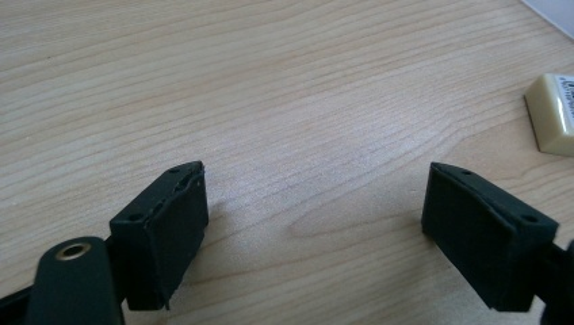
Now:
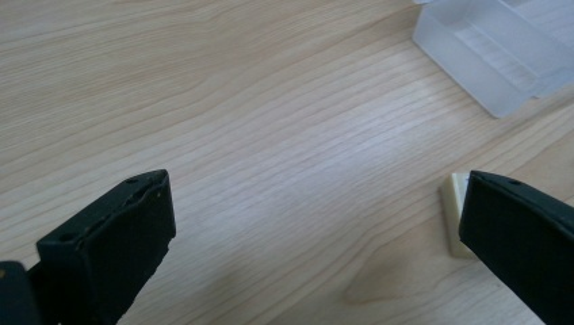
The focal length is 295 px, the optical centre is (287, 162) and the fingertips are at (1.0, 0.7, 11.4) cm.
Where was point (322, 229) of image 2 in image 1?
[408, 118]
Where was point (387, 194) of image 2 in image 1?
[472, 96]
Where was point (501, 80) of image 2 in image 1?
out of view
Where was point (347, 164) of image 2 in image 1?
[428, 70]
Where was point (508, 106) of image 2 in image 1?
out of view
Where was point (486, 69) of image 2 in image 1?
out of view
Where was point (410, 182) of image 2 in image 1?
[494, 88]
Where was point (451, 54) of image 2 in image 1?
out of view
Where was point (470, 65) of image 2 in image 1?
out of view
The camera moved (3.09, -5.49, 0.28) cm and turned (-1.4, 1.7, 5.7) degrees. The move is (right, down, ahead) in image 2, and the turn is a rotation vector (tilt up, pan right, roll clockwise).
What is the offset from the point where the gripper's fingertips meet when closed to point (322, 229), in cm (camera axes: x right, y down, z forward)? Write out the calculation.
Same point in image 1: (408, 118)
Lens distortion: small
With the camera's turn undone = (408, 118) rotated by (1.4, -1.7, -5.7) degrees = (393, 100)
Parallax in y = 100 - 229 = -129 px
Pixels from centre = 100 - 162 = -62 px
Depth = (focal length * move down - pixels from centre * move ahead) / parallax = (295 * (-5.49) - (-62) * 0.28) / (-129) = (-1619.55 - (-17.36)) / (-129) = -1602.19 / (-129) = 12.4 cm
Right of the camera = (x - centre x) * depth / focal length = (322 - 287) * 12.4 / 295 = 1.5 cm
Down from the camera = (y - centre y) * depth / focal length = (229 - 162) * 12.4 / 295 = 2.8 cm
Offset = (right, down, depth) - fingertips = (1.5, 2.8, 12.4) - (1.0, 0.7, 11.4) = (0.5, 2.1, 1.0) cm
Would closing now pinch that exact spot? no
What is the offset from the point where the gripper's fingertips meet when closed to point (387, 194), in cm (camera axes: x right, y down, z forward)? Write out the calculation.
Same point in image 1: (472, 96)
Lens distortion: small
With the camera's turn undone = (472, 96) rotated by (1.4, -1.7, -5.7) degrees = (454, 72)
Parallax in y = 72 - 194 = -122 px
Pixels from centre = 72 - 162 = -90 px
Depth = (focal length * move down - pixels from centre * move ahead) / parallax = (295 * (-5.49) - (-90) * 0.28) / (-122) = (-1619.55 - (-25.2)) / (-122) = -1594.35 / (-122) = 13.1 cm
Right of the camera = (x - centre x) * depth / focal length = (387 - 287) * 13.1 / 295 = 4.4 cm
Down from the camera = (y - centre y) * depth / focal length = (194 - 162) * 13.1 / 295 = 1.4 cm
Offset = (right, down, depth) - fingertips = (4.4, 1.4, 13.1) - (1.0, 0.7, 11.4) = (3.4, 0.7, 1.7) cm
Would closing now pinch that exact spot? maybe
